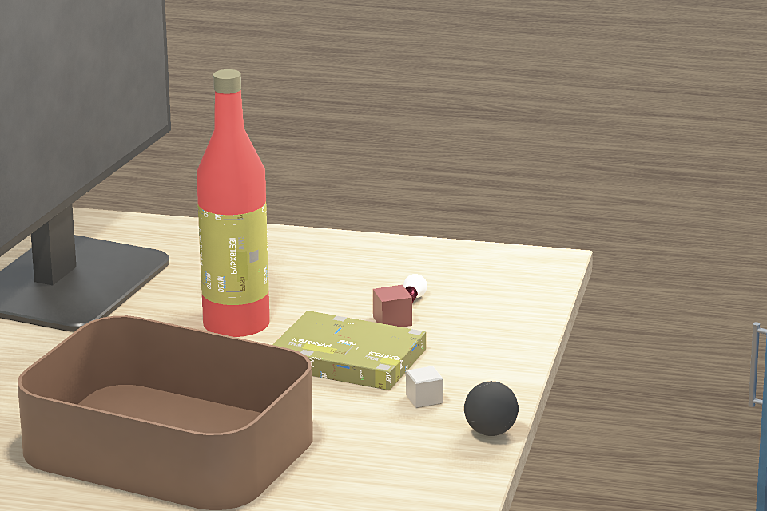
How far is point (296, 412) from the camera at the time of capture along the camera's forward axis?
2555 mm

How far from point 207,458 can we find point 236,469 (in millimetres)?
32

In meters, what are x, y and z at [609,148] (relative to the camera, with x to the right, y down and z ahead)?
(0.518, -0.247, 5.777)

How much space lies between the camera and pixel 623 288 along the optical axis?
5.098m

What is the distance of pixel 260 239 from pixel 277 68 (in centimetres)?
350.1

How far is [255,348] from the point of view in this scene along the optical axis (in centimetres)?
263.1

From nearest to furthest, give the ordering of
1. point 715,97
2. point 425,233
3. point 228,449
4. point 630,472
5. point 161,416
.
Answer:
point 228,449
point 161,416
point 630,472
point 425,233
point 715,97

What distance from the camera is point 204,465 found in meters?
2.464

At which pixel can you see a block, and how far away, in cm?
(424, 386), 266.5 cm

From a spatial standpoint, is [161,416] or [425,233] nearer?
[161,416]

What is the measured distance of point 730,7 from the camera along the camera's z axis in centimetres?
665.4

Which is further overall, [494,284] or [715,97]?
[715,97]

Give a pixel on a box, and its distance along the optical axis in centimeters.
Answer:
[355,348], 275.2 centimeters

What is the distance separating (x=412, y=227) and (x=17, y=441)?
2.816 metres

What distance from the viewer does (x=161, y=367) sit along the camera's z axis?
106.15 inches

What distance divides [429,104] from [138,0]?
3065 mm

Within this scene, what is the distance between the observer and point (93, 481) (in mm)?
2534

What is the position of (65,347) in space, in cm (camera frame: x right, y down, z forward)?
(-33.3, 9.7, 263.9)

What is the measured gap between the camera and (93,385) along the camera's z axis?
8.872 ft
